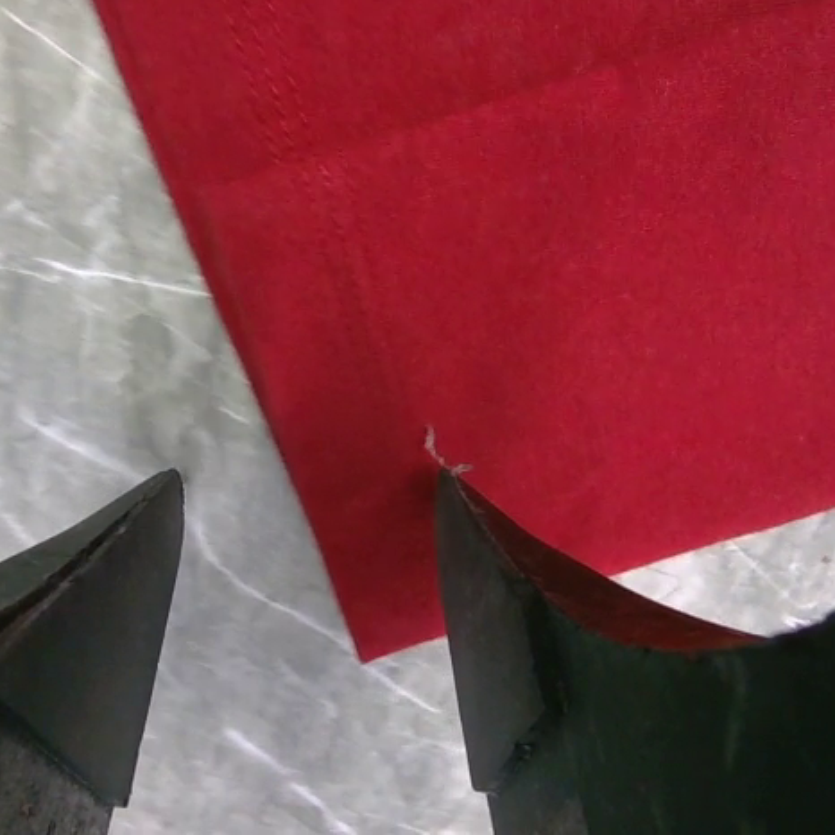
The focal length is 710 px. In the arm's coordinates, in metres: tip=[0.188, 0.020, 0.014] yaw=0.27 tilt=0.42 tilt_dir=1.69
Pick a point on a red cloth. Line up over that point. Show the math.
Red cloth: at (552, 221)
Going straight down, the gripper lands at: (303, 471)
Error right in the image: about 0.049 m
Error up in the image: about 0.054 m
Image right, in the arm's axes = (cos(yaw), sin(yaw)) = (cos(0.27), sin(0.27)) = (0.964, 0.267)
Image up, in the arm's axes = (-sin(yaw), cos(yaw)) = (-0.267, 0.964)
Move = error right * image right + error up * image up = 0.049 * (0.964, 0.267) + 0.054 * (-0.267, 0.964) = (0.033, 0.065) m
New position = tip + move = (0.188, 0.020) + (0.033, 0.065) = (0.221, 0.085) m
Distance to move = sqrt(0.033^2 + 0.065^2) = 0.073 m
Already lined up (within 0.02 m)? 0.073 >= 0.02, so no
